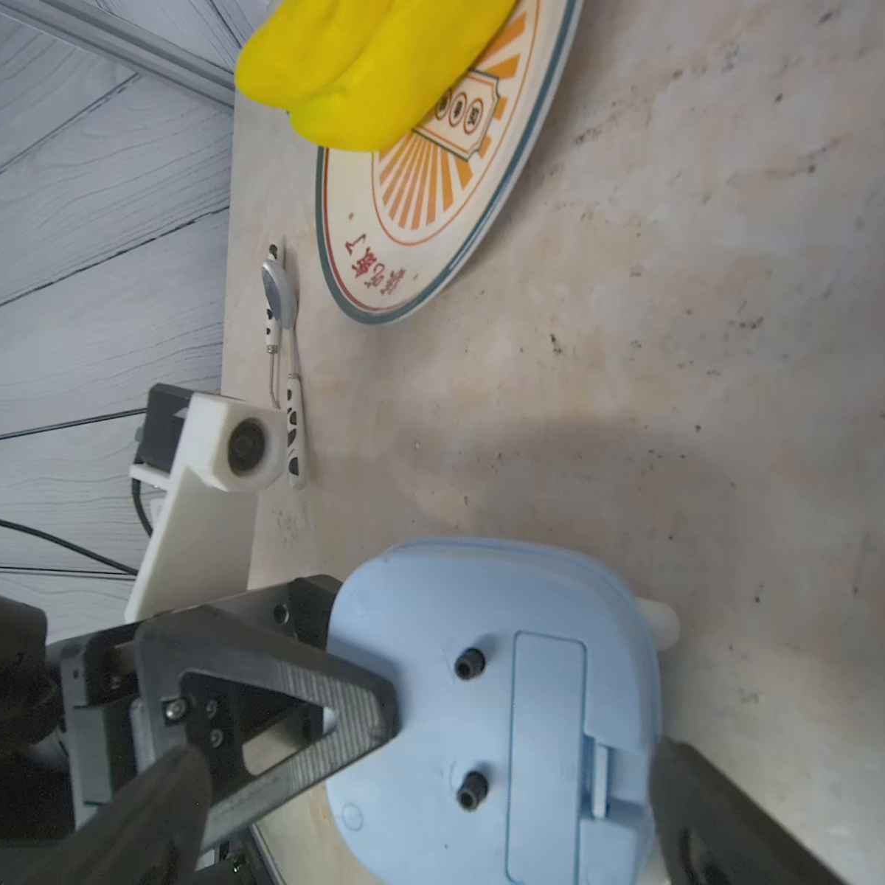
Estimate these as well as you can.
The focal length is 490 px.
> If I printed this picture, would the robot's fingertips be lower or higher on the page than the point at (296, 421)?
Lower.
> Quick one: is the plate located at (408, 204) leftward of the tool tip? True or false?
True.
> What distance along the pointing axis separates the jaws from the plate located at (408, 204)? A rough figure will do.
0.20 m.
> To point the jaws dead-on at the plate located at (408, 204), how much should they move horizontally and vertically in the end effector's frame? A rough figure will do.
Left by 0.01 m, up by 0.09 m.
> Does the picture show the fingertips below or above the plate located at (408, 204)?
Below.
